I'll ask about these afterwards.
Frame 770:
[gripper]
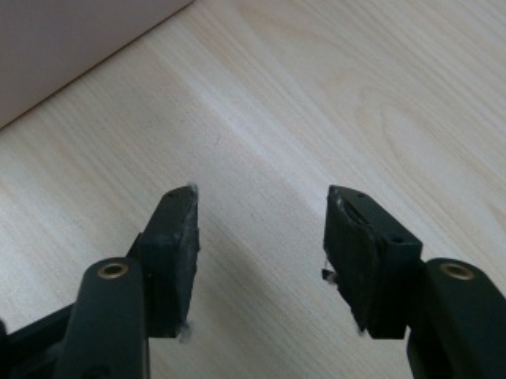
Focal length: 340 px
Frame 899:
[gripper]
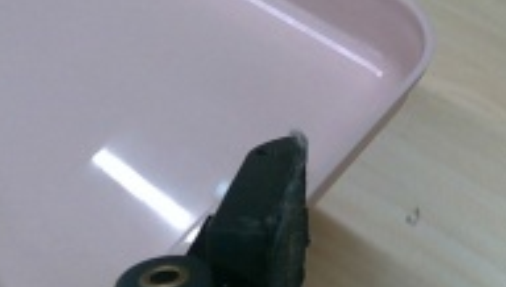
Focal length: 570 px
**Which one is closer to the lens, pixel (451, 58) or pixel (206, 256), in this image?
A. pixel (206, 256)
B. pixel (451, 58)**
A.

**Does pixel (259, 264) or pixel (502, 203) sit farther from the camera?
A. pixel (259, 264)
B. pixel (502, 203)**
B.

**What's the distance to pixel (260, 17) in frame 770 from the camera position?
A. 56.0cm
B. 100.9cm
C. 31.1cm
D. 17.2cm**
D.

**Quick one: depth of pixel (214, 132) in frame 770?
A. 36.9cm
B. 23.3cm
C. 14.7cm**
C.

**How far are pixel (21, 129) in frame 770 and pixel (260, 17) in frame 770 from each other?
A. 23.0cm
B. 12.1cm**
B.

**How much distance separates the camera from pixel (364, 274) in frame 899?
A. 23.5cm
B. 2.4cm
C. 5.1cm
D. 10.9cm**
A.

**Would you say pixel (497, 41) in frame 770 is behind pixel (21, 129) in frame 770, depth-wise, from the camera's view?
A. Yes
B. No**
A.

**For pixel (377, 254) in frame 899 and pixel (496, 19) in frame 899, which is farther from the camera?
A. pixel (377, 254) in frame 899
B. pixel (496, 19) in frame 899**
B.

